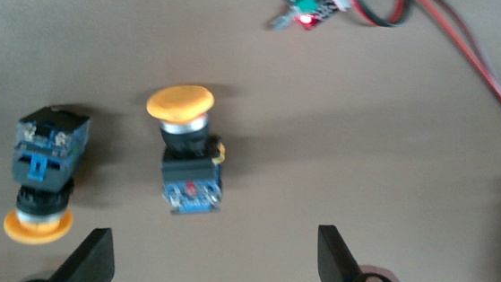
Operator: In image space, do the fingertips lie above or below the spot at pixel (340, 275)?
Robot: The fingertips appear above the spot at pixel (340, 275) in the picture.
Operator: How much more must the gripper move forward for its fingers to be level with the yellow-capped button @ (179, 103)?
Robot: About 0.043 m along the axis.
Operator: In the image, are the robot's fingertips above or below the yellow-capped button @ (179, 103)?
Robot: In the image, the robot's fingertips are below the yellow-capped button @ (179, 103).
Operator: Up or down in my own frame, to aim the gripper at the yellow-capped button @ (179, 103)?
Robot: The gripper should go up.
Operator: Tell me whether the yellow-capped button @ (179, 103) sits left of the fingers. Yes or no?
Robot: Yes
